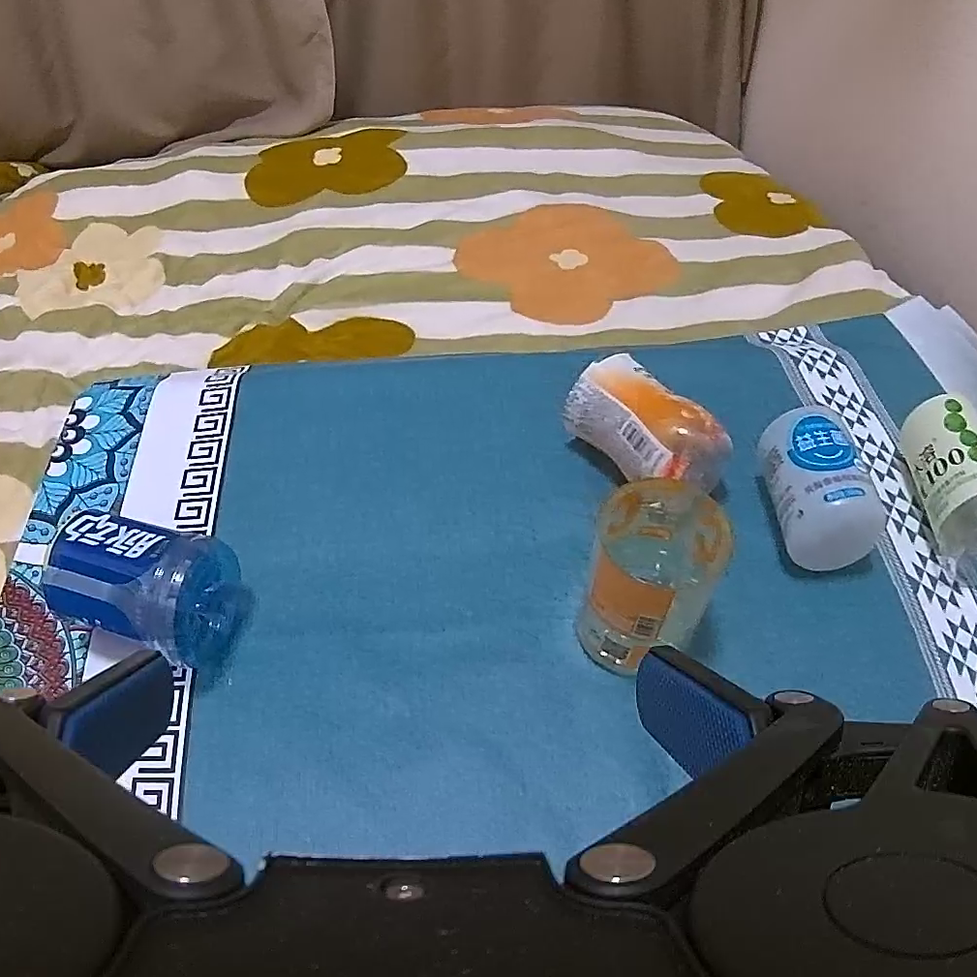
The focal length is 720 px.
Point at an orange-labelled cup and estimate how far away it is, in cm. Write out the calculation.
Location: (648, 426)
Endpoints: (620, 472), (674, 394)
Size in the image = sqrt((674 - 620)^2 + (472 - 394)^2) = 95 px
Physical size: about 5.3 cm
Distance = focal length * physical size / size in the image = 720 * 5.3 / 95 = 40.2 cm
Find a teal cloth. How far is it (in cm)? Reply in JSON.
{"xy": [420, 557], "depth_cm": 38.9}
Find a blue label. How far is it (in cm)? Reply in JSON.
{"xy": [821, 442], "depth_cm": 34.4}
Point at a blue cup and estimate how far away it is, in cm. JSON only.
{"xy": [144, 586], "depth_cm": 31.2}
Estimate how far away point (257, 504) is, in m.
0.420
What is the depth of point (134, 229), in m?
1.050
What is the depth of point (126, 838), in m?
0.064
